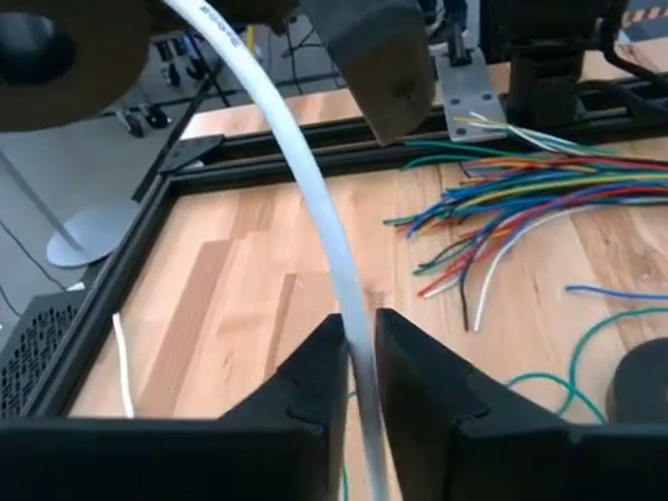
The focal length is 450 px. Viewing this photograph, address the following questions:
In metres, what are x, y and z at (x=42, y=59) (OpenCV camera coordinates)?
(-0.084, -0.055, 0.127)

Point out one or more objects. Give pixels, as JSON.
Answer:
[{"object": "thin white cord", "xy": [308, 183]}]

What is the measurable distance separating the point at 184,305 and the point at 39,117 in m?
0.237

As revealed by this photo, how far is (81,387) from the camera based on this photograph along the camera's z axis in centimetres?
31.9

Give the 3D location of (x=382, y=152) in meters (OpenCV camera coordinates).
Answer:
(0.044, -0.091, 0.419)

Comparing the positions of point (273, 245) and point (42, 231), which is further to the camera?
point (42, 231)

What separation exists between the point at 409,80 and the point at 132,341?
1.027 feet

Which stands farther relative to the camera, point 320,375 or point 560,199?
point 560,199

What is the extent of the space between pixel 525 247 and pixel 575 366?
97 millimetres

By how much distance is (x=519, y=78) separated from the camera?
0.376 m

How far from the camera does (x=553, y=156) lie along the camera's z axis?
0.367 m

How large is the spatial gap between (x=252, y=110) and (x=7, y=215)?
6.667 feet

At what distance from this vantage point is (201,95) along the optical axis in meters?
2.464

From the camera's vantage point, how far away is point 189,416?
28.7 centimetres

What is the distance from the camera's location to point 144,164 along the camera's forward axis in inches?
83.22

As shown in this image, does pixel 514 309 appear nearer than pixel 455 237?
Yes

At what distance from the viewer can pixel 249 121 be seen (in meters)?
0.559

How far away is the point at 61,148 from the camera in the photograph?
96.48 inches
